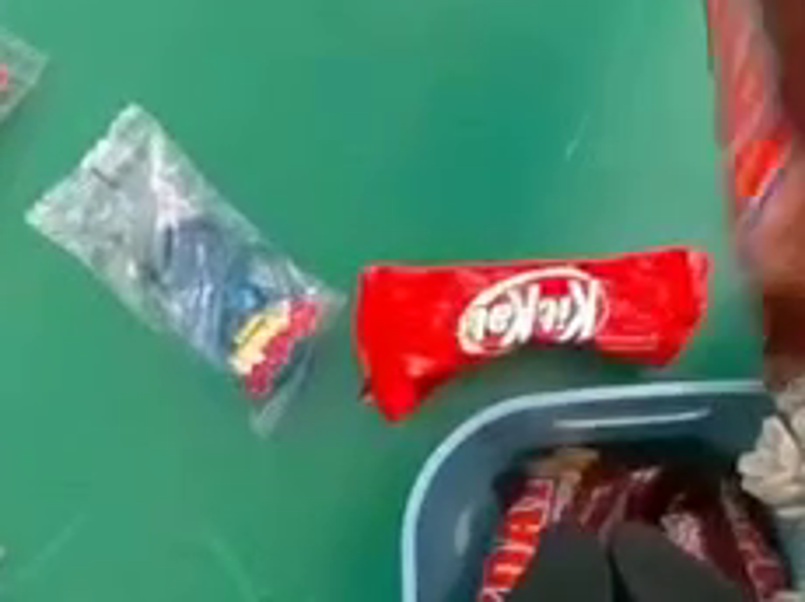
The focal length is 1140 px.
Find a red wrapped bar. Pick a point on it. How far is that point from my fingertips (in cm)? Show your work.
Where the fingertips would meet: pixel (591, 593), depth ~ 10.9 cm
Red wrapped bar: pixel (530, 309), depth ~ 25.8 cm
Ahead = object depth - fingertip depth = 25.8 - 10.9 = 14.9 cm
Right of the fingertips ~ 0.0 cm
Down from the fingertips ~ -3.9 cm
Distance = sqrt(ahead**2 + right**2 + down**2) = sqrt(14.9**2 + 0.0**2 + (-3.9)**2) = 15.4 cm
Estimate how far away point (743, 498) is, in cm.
26.7
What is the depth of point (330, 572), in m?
0.271
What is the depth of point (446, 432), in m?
0.278
